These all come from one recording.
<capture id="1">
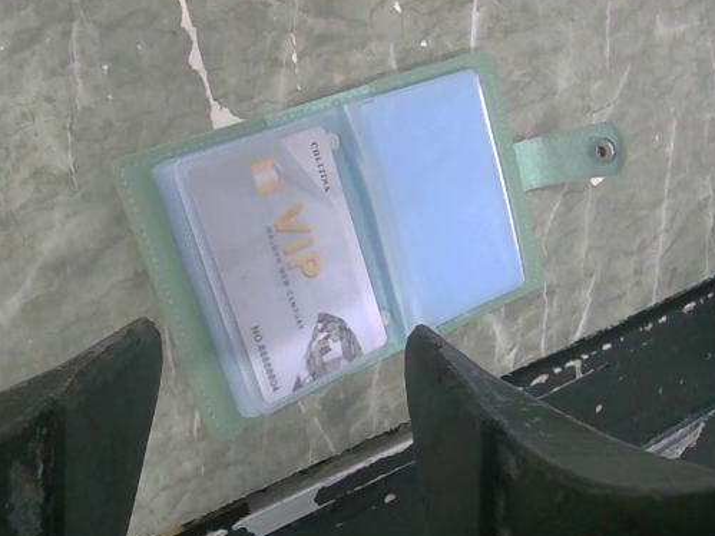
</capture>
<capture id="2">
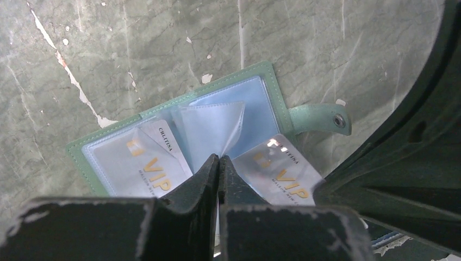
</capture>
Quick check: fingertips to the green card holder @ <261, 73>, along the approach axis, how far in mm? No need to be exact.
62 mm
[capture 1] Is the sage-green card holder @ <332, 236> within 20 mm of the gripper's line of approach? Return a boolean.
false
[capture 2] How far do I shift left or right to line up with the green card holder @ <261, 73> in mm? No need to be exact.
29 mm to the right
